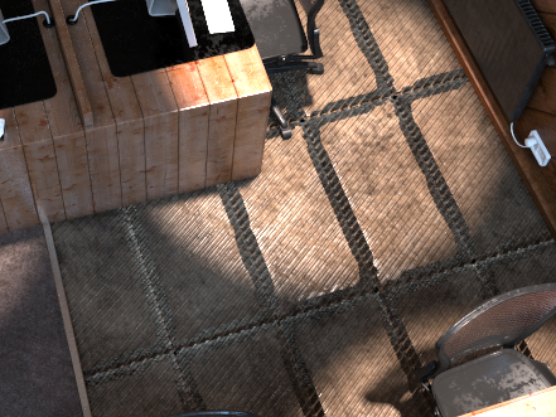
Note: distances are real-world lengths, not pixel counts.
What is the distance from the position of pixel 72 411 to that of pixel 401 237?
182cm

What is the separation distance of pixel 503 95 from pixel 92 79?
2.08 m

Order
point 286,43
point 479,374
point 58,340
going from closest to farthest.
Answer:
point 479,374 → point 58,340 → point 286,43

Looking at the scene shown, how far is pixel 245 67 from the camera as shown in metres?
5.12

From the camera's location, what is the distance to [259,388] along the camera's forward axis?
5.14 metres

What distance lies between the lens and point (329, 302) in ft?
17.7

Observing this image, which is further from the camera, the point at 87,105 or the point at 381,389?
the point at 381,389

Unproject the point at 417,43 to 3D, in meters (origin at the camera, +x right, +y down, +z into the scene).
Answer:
(0.76, -0.90, 6.20)

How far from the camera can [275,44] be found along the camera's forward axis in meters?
5.54

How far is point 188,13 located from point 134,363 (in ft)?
5.32

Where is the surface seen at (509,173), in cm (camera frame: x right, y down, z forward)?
(118, -18, 584)

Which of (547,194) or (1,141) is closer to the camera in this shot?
(1,141)

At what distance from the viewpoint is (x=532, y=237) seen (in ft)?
18.6

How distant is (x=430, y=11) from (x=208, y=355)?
2409 millimetres

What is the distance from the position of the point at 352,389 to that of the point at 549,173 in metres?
1.50

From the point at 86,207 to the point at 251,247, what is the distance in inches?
32.9

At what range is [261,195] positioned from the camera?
5.65m

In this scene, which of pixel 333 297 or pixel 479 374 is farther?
pixel 333 297

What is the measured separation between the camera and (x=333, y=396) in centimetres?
516

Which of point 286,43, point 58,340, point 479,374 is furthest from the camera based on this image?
point 286,43

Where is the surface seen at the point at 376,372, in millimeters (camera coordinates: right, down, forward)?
(455, 763, 5237)

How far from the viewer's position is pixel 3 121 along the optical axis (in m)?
4.80

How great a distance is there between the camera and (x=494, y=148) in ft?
19.4
